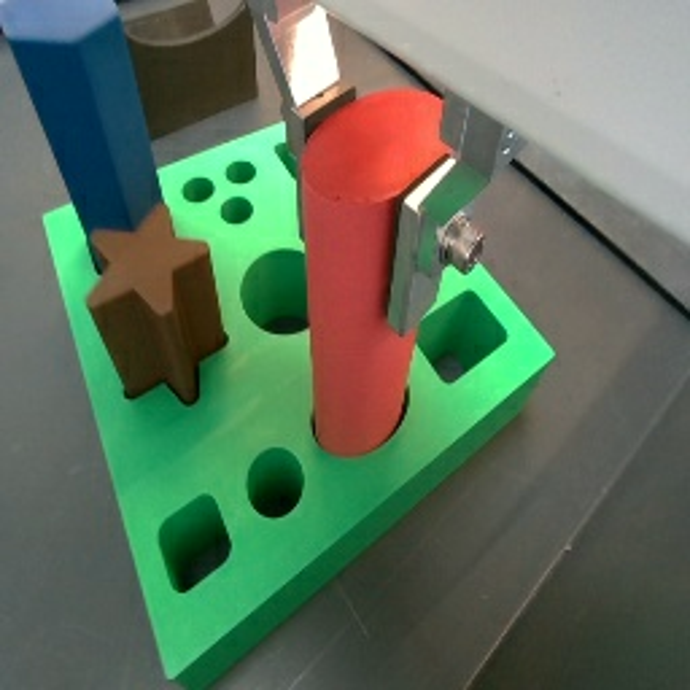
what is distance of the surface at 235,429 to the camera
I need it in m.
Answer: 0.215
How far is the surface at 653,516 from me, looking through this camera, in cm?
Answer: 20.9
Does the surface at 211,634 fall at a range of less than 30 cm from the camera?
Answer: yes
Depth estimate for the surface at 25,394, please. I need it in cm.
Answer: 26.4
